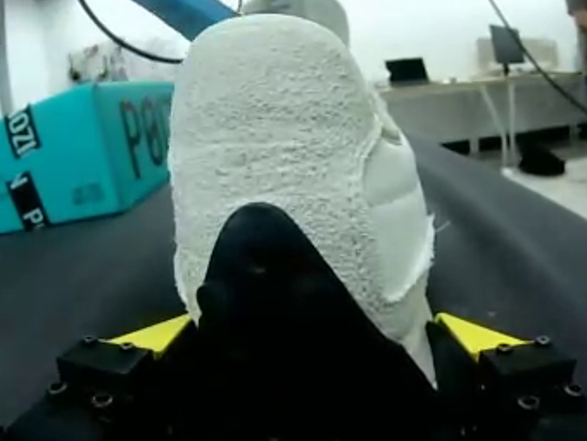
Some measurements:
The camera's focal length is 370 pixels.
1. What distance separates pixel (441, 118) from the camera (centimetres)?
310.9 centimetres or so.
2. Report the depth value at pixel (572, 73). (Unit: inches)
Maybe 103.2 inches.
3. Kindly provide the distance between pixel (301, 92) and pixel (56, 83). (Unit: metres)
It's about 4.000 metres.
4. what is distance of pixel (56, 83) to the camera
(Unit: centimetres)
The depth is 296.3 centimetres.
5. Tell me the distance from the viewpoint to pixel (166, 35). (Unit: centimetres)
Depth: 277.6 centimetres.
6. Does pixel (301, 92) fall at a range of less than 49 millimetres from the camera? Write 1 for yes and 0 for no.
0
